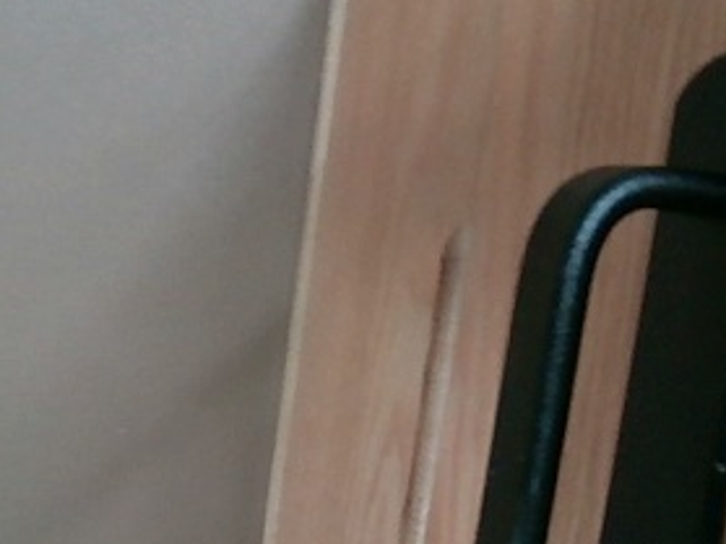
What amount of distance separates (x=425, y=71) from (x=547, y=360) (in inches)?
6.35

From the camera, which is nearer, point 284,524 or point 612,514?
point 612,514

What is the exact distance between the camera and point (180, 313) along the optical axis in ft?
1.31

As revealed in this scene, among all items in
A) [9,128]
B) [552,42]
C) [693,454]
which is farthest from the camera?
[9,128]

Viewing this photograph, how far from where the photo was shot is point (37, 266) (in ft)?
1.25

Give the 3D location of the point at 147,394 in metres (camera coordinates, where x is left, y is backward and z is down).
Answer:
(0.087, -0.399, 0.049)

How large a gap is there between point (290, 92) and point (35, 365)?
147 mm

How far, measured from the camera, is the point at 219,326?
40.6 centimetres

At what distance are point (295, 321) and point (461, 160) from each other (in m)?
0.15

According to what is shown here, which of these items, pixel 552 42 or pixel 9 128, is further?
pixel 9 128

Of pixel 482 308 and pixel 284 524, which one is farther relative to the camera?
pixel 284 524

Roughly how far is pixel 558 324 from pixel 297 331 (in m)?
0.25

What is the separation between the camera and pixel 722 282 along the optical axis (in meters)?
0.17

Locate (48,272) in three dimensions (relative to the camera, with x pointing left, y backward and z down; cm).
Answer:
(12.1, -38.1, 0.0)

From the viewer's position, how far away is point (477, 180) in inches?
10.59

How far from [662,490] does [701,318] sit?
0.03 m

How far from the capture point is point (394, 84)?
13.12 inches

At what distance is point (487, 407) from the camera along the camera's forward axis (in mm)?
248

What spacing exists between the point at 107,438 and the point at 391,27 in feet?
0.63

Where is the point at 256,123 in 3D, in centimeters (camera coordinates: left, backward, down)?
(4.3, -40.2, -5.8)

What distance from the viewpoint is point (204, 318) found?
404 millimetres

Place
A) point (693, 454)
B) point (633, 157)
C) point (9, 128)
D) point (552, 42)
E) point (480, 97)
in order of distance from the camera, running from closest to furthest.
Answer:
point (693, 454), point (633, 157), point (552, 42), point (480, 97), point (9, 128)

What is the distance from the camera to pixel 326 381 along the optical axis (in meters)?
0.37
